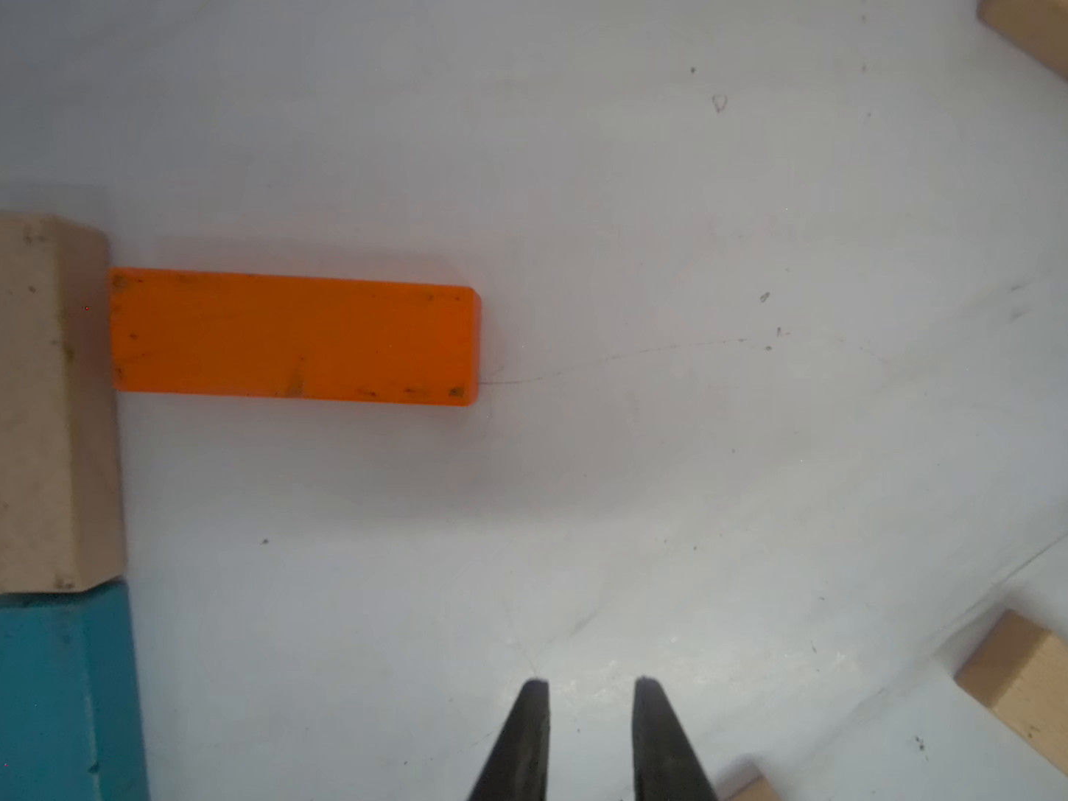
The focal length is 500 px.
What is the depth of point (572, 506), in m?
0.15
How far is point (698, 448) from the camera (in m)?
0.15
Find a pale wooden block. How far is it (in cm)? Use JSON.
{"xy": [17, 268], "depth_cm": 12.1}
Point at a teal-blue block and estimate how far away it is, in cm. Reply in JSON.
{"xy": [46, 646], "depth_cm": 13.0}
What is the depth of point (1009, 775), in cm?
16.5
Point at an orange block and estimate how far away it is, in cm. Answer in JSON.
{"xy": [208, 333], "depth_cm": 12.5}
